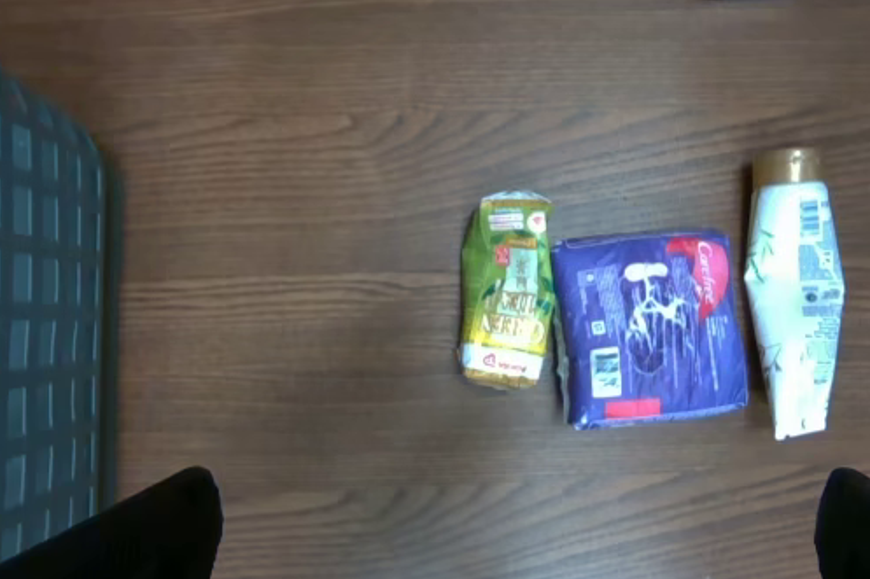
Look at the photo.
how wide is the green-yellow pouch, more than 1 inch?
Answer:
yes
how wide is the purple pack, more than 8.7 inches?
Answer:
no
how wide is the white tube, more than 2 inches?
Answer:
yes
